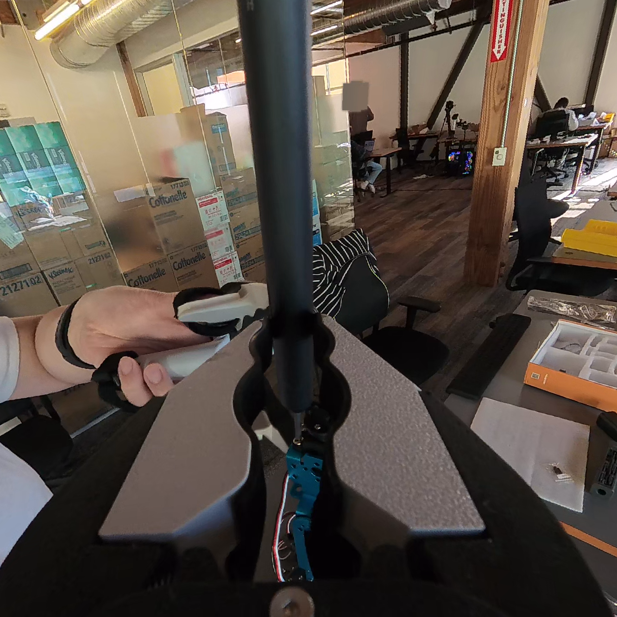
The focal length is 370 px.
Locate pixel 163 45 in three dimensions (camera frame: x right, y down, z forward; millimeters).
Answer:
(-1741, -3072, 4801)

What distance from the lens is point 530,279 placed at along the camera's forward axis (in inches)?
97.46

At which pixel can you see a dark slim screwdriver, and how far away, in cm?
(272, 148), 10.4 cm

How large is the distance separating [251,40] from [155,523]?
0.339 ft

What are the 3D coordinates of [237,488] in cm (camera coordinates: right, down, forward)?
(-1.4, 3.5, 6.7)

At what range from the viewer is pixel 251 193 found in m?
3.157

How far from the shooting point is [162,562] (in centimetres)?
5.6

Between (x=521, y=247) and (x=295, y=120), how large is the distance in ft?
9.055

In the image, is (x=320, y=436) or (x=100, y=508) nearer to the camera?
(x=100, y=508)

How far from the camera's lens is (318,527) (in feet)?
0.689

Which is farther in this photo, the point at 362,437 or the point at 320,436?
the point at 320,436

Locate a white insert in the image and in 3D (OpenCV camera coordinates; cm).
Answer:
(594, 364), at (89.0, 18.5, 117.5)

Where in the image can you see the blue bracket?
(303, 475)

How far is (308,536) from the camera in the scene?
21.0 cm

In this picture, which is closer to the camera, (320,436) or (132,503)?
(132,503)

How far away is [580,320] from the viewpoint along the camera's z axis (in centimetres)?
151.3

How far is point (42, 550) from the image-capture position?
0.055 meters

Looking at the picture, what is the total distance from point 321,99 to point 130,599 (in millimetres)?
3989

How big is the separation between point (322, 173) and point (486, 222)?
1551 millimetres

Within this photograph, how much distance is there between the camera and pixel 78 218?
2200 mm

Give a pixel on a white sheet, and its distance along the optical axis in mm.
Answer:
(537, 451), 983 mm
